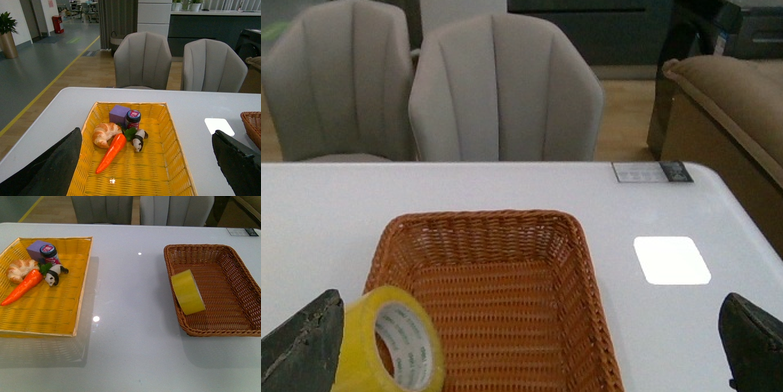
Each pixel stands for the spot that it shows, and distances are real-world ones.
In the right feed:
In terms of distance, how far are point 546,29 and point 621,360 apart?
2.876ft

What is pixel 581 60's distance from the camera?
1110 millimetres

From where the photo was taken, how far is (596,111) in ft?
3.588

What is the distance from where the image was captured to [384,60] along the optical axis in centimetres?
127.9

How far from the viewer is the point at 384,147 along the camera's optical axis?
140.7cm

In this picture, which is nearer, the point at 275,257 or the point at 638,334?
the point at 638,334

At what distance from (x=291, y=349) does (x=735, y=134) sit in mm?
1282

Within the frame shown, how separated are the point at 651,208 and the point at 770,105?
0.637 metres

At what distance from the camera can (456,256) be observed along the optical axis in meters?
0.583

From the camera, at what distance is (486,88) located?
1151 mm

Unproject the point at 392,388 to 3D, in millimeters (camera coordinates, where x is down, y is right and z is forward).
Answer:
(152, -101, 348)

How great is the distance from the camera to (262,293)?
554 millimetres

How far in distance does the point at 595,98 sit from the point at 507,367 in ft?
2.521

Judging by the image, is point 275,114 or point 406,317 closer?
point 406,317

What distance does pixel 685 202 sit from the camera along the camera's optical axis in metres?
0.765

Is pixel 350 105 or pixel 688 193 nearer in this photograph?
pixel 688 193

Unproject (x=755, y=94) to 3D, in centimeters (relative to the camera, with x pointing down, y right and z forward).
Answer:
(-26.6, 60.9, 122.8)

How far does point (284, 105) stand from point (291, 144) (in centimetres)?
12.5

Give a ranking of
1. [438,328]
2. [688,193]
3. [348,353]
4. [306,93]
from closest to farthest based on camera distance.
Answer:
1. [348,353]
2. [438,328]
3. [688,193]
4. [306,93]

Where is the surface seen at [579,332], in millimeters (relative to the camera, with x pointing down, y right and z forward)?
(138, 57, 459)

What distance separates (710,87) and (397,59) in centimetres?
91.2

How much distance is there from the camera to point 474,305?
524 millimetres

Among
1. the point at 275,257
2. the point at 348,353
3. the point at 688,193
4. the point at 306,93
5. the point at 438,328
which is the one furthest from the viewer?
the point at 306,93
